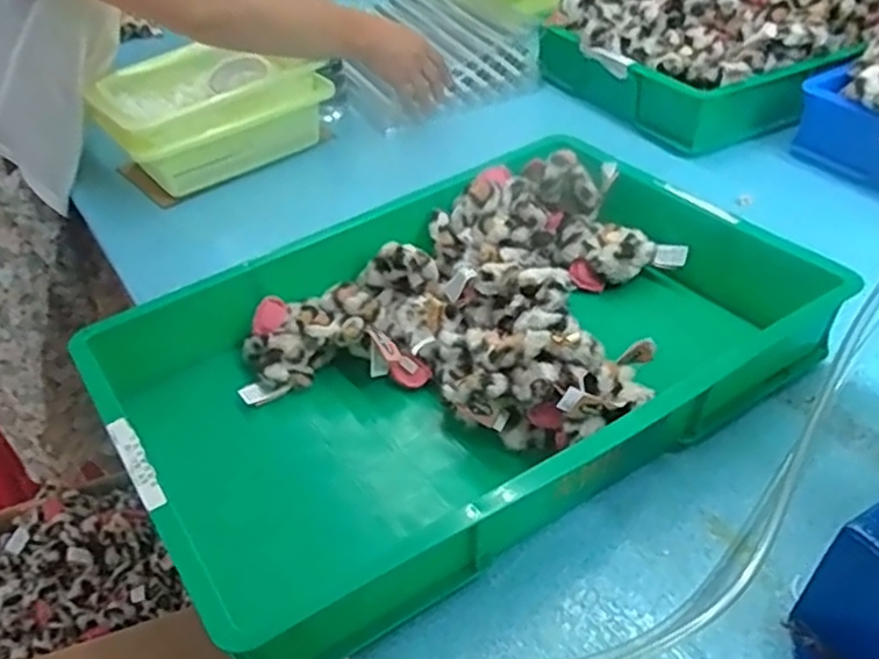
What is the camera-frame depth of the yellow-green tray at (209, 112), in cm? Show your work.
Edge pixels: (117, 143), (324, 62)
Real size across the line of sight ≈ 29.4 cm
Apparent size = √((324 - 117)² + (143 - 62)²) = 222 px
Focal length ≈ 730 px
Distance from the camera = focal length × real size / apparent size = 730 × 29.4 / 222 = 96.7 cm
